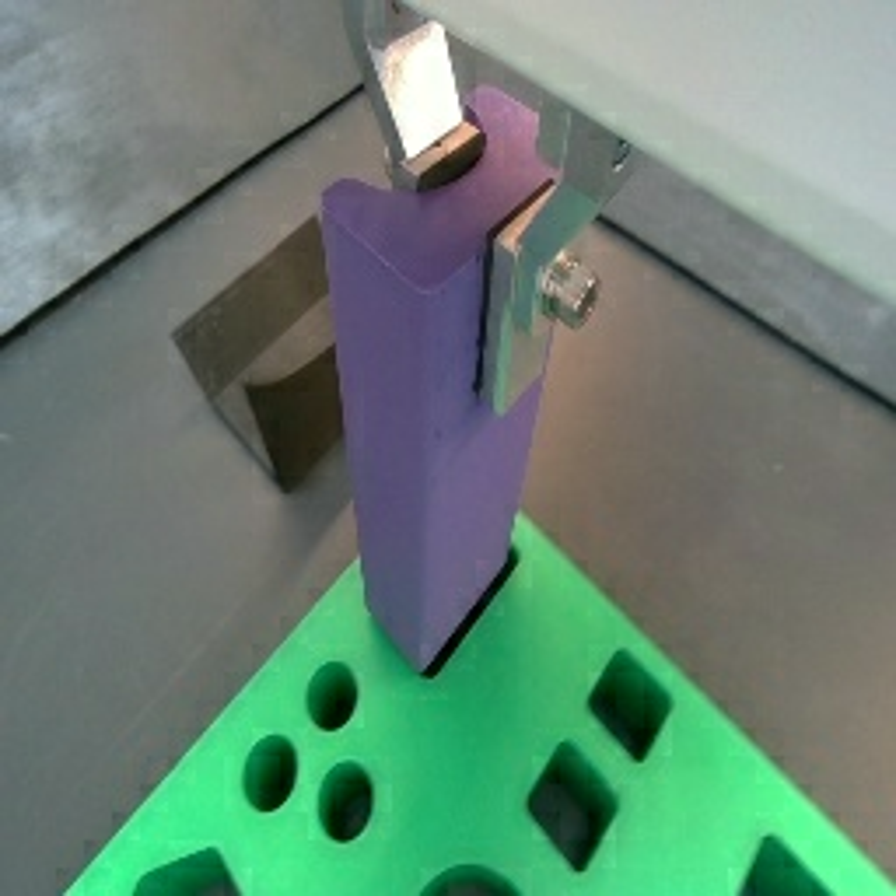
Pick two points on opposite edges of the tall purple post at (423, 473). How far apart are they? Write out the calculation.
Actual size ≈ 14.7 cm
Edge pixels: (414, 666), (437, 191)
Size in the image = √((437 − 414)² + (666 − 191)²) = 476 px
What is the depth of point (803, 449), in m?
0.330
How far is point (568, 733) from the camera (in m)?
0.217
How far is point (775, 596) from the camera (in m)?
0.290
